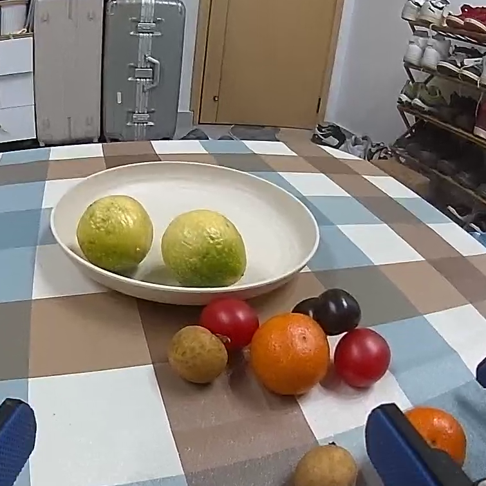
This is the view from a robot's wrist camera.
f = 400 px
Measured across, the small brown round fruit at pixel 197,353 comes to 3.2 centimetres.
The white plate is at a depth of 36.8 centimetres.
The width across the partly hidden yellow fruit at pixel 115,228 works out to 5.2 centimetres.
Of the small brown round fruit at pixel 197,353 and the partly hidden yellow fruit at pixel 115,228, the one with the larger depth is the partly hidden yellow fruit.
